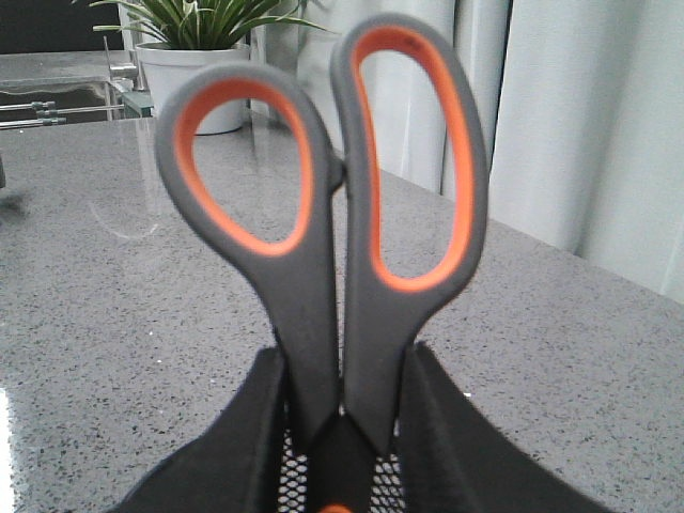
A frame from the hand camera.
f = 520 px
Depth order question: does the spot at pixel (527, 104) come after the spot at pixel (279, 363) going away from the camera? (yes/no) Yes
Can you tell how far the spot at pixel (55, 215) is from the camera? In inches, please. Approximately 21.2 inches.
distance the spot at pixel (275, 279) and the spot at pixel (375, 102)
In inches, please. It's about 25.0 inches.
How much farther from the viewer is the spot at pixel (375, 102) than the spot at pixel (275, 279)? In inches, please. 23.5 inches farther.
Between the spot at pixel (404, 99) and the spot at pixel (557, 176), what's closest to the camera? The spot at pixel (557, 176) is in front.
